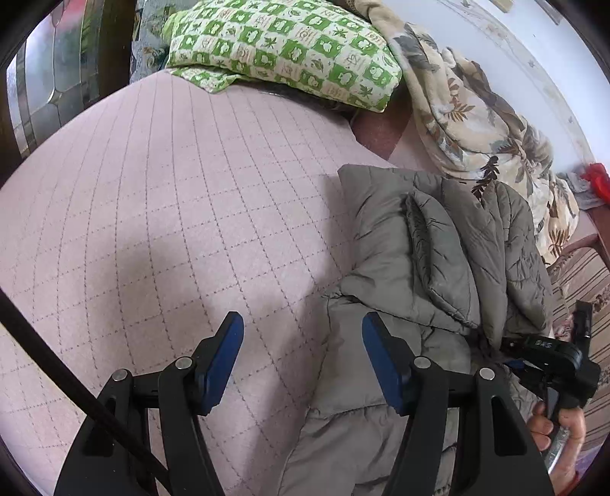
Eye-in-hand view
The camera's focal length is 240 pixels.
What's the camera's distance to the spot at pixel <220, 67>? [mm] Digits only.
344
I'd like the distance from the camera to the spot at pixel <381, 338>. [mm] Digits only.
87
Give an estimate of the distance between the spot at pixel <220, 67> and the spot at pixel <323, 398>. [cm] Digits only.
55
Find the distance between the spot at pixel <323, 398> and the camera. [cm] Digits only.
13
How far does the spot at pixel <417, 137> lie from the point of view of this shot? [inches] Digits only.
17
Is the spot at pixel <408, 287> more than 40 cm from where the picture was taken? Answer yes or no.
no
